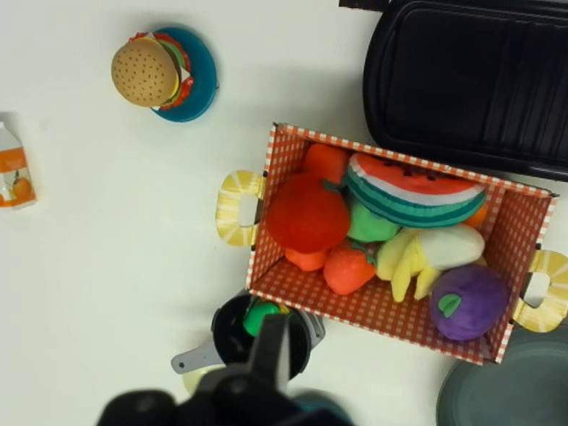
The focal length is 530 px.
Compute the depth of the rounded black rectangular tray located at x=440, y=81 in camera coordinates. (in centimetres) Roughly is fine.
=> 54
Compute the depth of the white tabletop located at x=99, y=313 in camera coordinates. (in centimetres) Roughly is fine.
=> 75
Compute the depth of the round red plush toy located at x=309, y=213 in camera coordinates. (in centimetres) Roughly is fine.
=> 50
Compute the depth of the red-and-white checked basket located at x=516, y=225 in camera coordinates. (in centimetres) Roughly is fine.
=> 52
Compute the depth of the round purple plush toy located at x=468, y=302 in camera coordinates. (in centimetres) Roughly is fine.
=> 50
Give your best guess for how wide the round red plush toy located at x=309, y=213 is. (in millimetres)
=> 79
